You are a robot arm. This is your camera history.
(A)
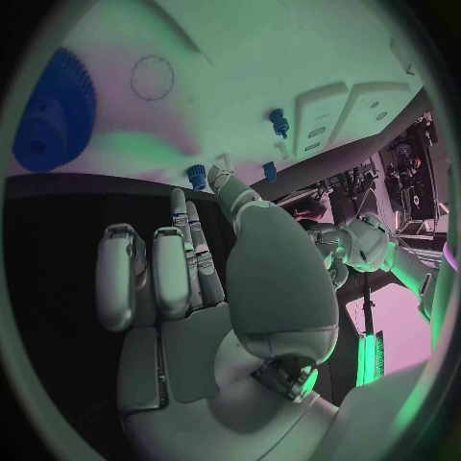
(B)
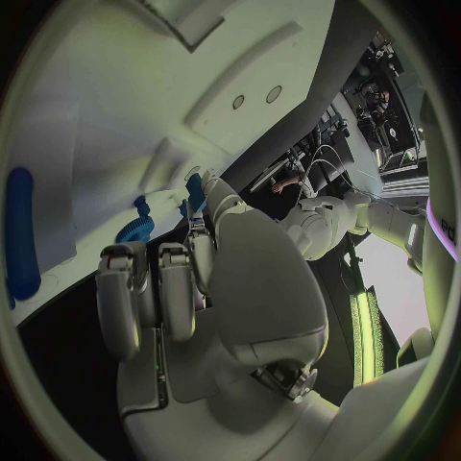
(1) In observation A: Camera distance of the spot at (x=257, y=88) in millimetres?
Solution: 69
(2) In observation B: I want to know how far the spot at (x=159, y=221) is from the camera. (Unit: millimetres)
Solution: 221
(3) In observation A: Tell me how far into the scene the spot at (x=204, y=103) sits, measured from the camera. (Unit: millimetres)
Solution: 71
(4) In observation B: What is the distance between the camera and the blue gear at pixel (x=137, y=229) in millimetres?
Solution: 150
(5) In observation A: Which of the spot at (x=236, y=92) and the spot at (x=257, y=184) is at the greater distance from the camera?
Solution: spot at (x=257, y=184)
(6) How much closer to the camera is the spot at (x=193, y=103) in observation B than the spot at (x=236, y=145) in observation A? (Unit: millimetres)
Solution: 54
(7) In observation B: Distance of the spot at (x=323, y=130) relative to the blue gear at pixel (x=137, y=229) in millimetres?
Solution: 1557
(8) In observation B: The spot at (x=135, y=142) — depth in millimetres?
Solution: 69
